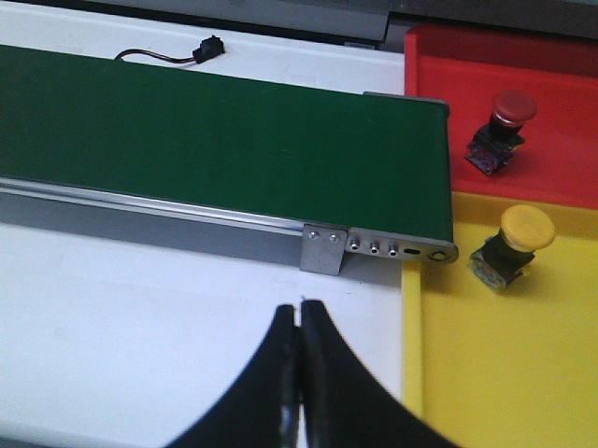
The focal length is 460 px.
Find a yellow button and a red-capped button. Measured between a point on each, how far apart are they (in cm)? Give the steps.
Yellow button: at (528, 229), depth: about 33.2 cm
Red-capped button: at (516, 106), depth: about 40.5 cm
Difference across the image: about 10.7 cm
Depth difference = 40.5 - 33.2 = 7.3 cm
Distance = sqrt(difference across the image^2 + depth difference^2) = sqrt(10.7^2 + 7.3^2) = 13.0 cm
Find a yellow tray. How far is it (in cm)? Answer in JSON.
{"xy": [501, 366], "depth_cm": 34.9}
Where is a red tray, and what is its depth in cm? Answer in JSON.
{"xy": [462, 65], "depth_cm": 55.9}
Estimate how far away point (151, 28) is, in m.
0.58
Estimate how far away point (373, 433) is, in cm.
6.3
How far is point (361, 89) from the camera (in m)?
0.53
